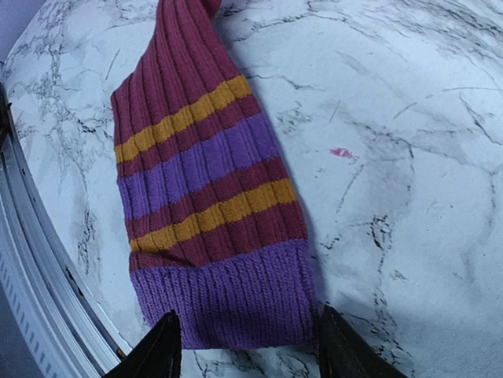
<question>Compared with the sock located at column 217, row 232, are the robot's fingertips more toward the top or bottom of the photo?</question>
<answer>Bottom.</answer>
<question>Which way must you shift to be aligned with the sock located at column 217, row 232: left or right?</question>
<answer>left</answer>
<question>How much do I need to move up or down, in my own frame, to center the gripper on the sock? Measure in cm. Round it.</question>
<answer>2 up</answer>
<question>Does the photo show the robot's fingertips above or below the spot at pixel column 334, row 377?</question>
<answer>Above.</answer>
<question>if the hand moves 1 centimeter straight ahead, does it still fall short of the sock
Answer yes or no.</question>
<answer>Yes.</answer>
